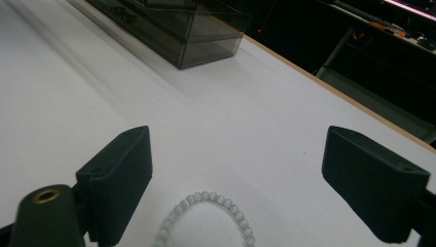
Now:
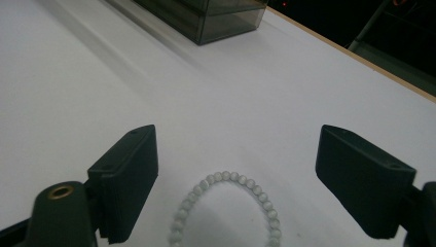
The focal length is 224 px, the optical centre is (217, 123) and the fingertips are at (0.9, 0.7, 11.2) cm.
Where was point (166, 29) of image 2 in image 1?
[149, 53]
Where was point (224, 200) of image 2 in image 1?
[203, 219]
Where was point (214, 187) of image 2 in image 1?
[194, 207]
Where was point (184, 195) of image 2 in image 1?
[165, 215]
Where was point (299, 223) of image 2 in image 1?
[273, 240]
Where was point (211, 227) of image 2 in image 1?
out of view
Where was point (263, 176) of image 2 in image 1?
[240, 195]
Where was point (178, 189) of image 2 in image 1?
[159, 210]
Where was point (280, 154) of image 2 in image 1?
[255, 174]
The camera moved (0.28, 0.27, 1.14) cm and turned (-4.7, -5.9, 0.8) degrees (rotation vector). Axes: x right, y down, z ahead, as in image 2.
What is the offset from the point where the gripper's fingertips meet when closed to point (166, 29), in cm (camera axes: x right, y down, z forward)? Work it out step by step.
Same point in image 1: (149, 53)
Lens distortion: small
With the camera's turn undone = (149, 53) rotated by (4.7, 5.9, -0.8) degrees = (171, 35)
Parallax in y = 35 − 29 = 6 px, too small to triangulate
Estimated depth ≈ 27.6 cm
Right of the camera = (x − centre x) × depth / focal length = (166 − 217) × 27.6 / 224 = -6.3 cm
Down from the camera = (y − centre y) × depth / focal length = (29 − 123) × 27.6 / 224 = -11.6 cm
Offset = (right, down, depth) − fingertips = (-6.3, -11.6, 27.6) − (0.9, 0.7, 11.2) = (-7.2, -12.3, 16.4) cm
Is that point where the fingertips would close? no
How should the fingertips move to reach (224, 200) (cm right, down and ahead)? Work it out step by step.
Same point in image 1: (203, 219)
Lens distortion: small
With the camera's turn undone = (203, 219) rotated by (4.7, 5.9, -0.8) degrees = (227, 198)
Parallax in x = 227 − 224 = 3 px, too small to triangulate
Estimated depth ≈ 13.7 cm
Right of the camera = (x − centre x) × depth / focal length = (224 − 217) × 13.7 / 224 = 0.4 cm
Down from the camera = (y − centre y) × depth / focal length = (200 − 123) × 13.7 / 224 = 4.7 cm
Offset = (right, down, depth) − fingertips = (0.4, 4.7, 13.7) − (0.9, 0.7, 11.2) = (-0.5, 4.0, 2.5) cm
Is that point where the fingertips would close? no
